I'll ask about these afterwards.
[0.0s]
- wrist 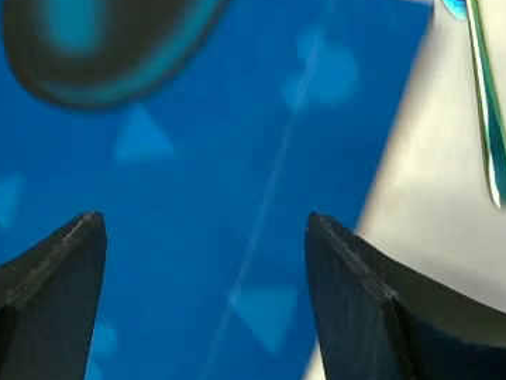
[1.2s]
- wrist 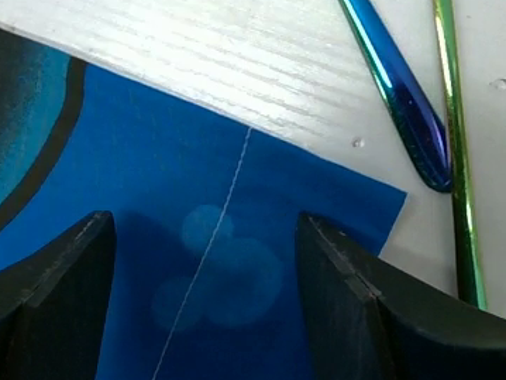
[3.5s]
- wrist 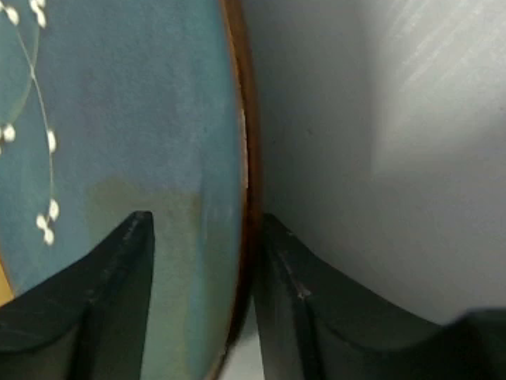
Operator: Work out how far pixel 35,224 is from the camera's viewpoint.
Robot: about 0.242m
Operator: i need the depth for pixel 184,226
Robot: about 0.148m
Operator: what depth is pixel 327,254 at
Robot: about 0.138m
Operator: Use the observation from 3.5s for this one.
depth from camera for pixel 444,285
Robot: about 0.115m
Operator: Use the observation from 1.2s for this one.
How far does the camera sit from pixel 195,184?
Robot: about 0.155m
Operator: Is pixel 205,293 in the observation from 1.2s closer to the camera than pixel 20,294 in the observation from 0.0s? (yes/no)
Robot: no
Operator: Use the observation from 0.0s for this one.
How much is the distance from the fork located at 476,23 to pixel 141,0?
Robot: about 0.165m
